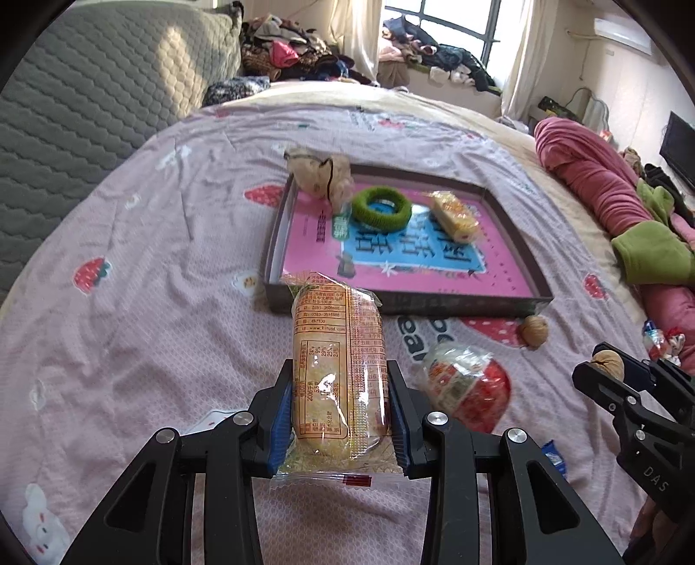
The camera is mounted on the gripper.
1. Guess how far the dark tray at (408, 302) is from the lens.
22.6 cm
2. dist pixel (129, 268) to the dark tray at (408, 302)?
29.3 cm
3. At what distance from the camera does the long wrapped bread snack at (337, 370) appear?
10.0 cm
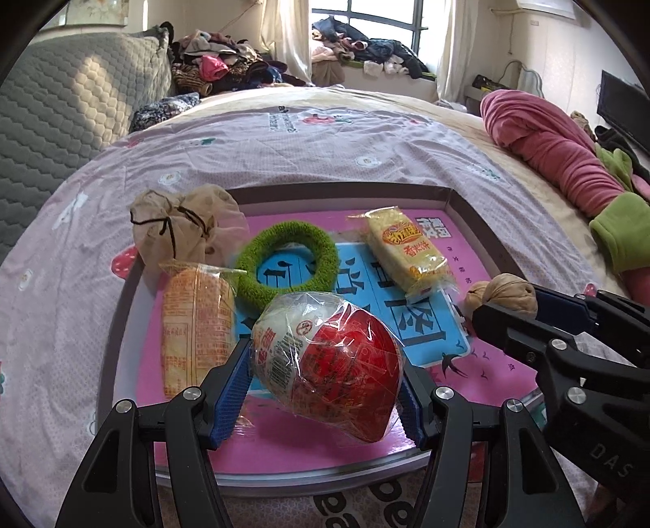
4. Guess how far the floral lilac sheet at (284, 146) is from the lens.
33.4 cm
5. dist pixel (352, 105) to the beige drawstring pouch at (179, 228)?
81.7 cm
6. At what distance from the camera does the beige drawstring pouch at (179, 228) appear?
14.6 cm
